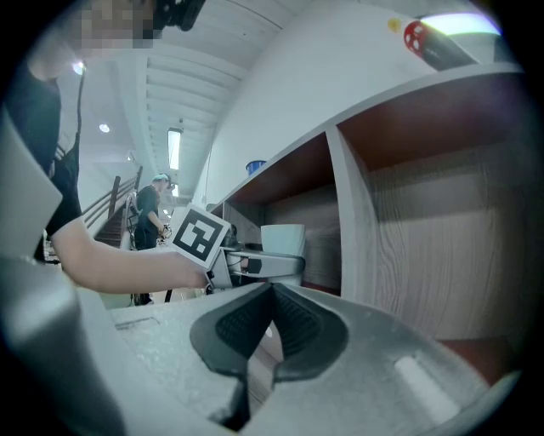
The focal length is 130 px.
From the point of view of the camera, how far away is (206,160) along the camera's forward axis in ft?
5.984

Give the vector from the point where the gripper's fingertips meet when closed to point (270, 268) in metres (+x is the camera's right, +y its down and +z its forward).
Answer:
(0.004, 0.016, 0.061)

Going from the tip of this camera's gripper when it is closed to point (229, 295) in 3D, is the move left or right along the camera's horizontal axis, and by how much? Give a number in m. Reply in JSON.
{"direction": "left", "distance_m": 0.022}

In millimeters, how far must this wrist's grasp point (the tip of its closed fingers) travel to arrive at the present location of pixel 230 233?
115

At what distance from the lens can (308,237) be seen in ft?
0.910

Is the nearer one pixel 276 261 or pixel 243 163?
pixel 276 261

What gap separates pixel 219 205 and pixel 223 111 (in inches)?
70.36

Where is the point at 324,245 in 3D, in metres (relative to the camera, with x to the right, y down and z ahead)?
(0.103, 0.056, 0.244)

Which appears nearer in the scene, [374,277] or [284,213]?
[374,277]

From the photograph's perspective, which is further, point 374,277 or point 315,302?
point 374,277

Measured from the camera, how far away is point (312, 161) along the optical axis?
16.3cm

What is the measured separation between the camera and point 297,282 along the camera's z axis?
18.7 cm

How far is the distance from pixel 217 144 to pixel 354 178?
1652 mm

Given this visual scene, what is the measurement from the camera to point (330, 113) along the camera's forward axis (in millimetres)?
241

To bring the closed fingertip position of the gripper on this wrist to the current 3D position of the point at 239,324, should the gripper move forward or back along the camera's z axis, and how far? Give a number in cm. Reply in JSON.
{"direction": "back", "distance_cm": 4.6}

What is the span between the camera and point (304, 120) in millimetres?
307

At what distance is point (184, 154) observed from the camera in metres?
2.285

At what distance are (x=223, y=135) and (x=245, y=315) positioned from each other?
1446mm

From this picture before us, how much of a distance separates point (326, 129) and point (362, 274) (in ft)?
0.451

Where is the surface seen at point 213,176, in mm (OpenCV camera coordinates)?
(-607, -420, 1219)

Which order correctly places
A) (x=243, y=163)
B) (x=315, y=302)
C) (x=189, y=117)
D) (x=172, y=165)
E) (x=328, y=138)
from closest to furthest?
1. (x=315, y=302)
2. (x=328, y=138)
3. (x=243, y=163)
4. (x=189, y=117)
5. (x=172, y=165)

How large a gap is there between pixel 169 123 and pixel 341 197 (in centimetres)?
266.7

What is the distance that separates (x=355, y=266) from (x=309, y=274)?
0.203 metres

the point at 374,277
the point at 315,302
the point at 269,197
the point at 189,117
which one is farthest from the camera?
the point at 189,117

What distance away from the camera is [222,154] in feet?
3.441

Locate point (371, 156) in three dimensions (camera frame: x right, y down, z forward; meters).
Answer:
(0.130, -0.081, 0.136)

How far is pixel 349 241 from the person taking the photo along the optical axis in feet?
0.286
